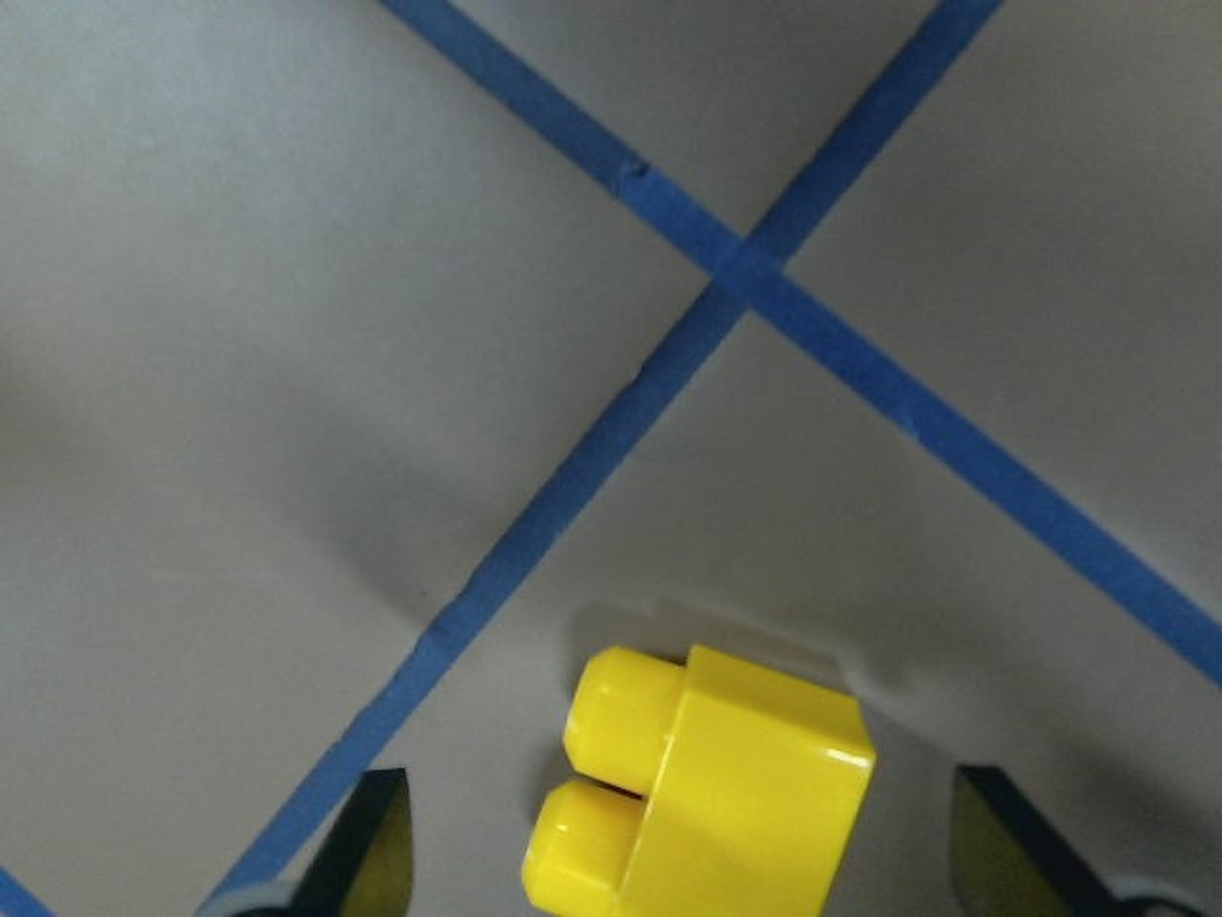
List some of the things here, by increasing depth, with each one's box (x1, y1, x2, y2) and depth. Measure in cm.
- yellow toy block: [523, 646, 874, 917], 16.2 cm
- blue tape: [214, 2, 997, 894], 17.9 cm

